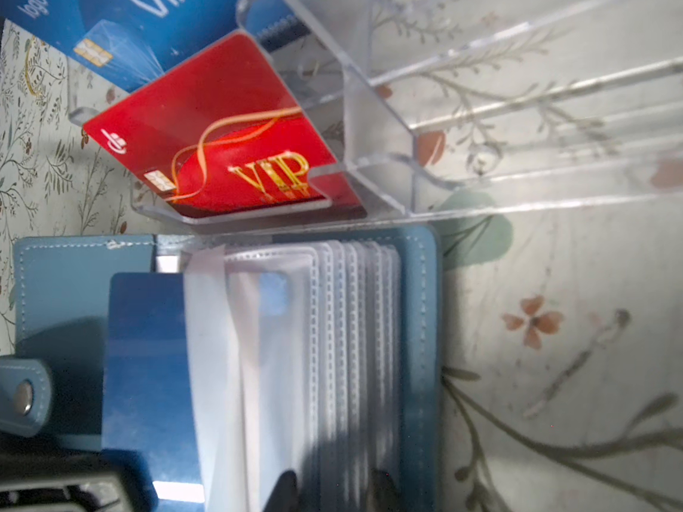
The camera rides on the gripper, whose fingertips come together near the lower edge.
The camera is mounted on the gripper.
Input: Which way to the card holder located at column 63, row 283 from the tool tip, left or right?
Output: left
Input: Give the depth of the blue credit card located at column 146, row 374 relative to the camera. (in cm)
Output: 10.8
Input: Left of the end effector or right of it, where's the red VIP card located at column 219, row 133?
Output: left
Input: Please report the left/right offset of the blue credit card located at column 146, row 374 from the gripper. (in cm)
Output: 5.0 left
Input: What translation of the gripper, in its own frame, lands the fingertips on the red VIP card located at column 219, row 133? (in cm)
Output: 3.0 left, 6.8 up, 5.1 forward
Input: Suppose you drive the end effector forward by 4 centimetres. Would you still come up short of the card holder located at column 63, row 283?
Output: yes
